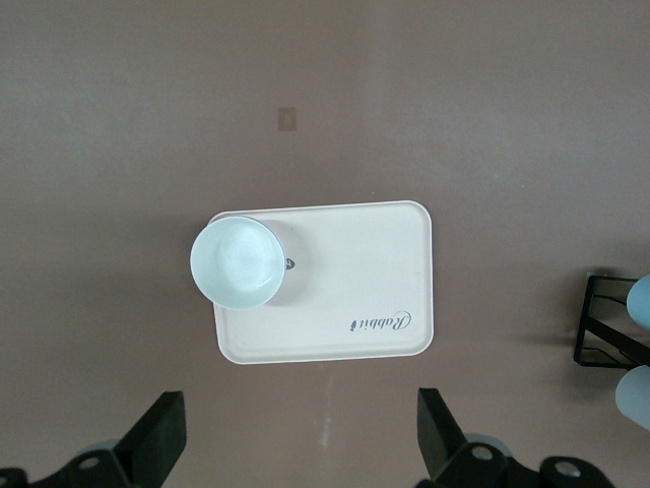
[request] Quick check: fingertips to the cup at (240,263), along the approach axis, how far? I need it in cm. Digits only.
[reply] 37.7
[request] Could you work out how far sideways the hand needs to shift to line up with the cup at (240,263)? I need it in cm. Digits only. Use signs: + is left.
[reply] 11.1
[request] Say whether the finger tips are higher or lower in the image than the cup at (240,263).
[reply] lower
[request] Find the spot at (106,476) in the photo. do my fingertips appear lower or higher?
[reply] higher
